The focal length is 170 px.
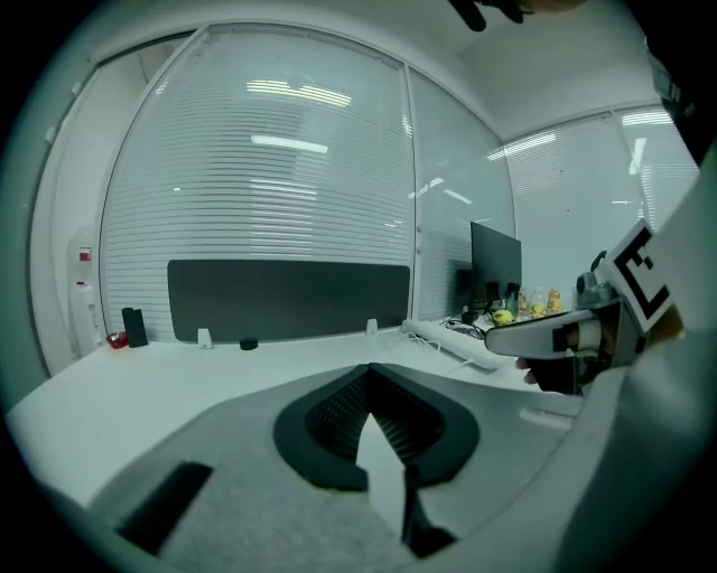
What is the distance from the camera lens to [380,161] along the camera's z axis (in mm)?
573

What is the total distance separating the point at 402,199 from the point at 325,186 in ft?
1.026

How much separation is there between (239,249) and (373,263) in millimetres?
415

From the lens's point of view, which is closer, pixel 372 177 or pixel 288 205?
pixel 288 205

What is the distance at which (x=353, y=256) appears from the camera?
56.1 cm

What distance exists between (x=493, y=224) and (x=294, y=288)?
1300 mm

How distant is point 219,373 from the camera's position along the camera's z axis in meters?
0.280

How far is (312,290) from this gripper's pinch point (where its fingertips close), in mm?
407

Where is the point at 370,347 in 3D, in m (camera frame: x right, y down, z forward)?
(0.026, 0.190, 0.479)

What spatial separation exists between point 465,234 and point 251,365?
3.512 ft

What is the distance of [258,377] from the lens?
0.298 metres

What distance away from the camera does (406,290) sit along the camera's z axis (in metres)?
0.632

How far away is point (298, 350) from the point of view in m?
0.433

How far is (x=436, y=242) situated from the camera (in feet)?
2.390

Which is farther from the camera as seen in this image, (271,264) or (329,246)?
(329,246)

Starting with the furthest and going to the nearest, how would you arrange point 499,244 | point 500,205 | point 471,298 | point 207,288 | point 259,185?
1. point 500,205
2. point 499,244
3. point 471,298
4. point 259,185
5. point 207,288

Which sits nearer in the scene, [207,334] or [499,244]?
[207,334]

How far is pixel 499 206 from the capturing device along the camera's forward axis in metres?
1.011

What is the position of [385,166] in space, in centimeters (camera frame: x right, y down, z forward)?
(9.6, -46.3, 58.5)

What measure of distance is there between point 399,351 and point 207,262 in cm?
58.2

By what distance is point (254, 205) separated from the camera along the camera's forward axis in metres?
0.417

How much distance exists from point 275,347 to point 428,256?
26.82 inches

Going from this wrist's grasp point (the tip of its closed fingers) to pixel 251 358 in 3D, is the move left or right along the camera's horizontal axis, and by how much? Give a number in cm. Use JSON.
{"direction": "left", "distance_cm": 28.5}

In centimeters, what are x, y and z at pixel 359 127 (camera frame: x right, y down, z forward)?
(-1.0, -61.4, 52.2)

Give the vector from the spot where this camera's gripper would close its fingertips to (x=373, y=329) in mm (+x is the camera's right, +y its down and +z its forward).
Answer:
(34, 110, 469)

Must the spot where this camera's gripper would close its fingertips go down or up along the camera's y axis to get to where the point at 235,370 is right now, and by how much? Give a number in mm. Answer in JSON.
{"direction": "down", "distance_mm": 144}

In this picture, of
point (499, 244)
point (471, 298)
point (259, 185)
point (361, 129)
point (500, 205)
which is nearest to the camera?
point (259, 185)
